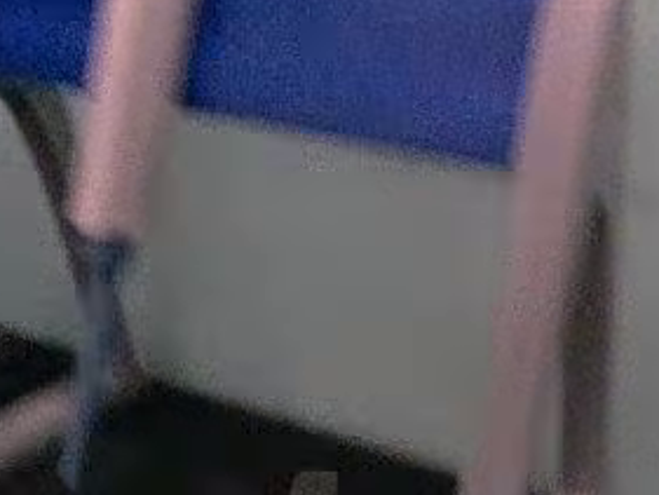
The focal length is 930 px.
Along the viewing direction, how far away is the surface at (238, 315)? 53.3 centimetres
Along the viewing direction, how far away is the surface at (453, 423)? 48.1 centimetres
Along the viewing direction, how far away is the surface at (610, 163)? 30.4 centimetres
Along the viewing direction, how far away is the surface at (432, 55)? 30.0 centimetres
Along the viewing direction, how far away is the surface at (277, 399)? 53.6 centimetres
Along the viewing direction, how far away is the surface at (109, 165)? 33.4 centimetres
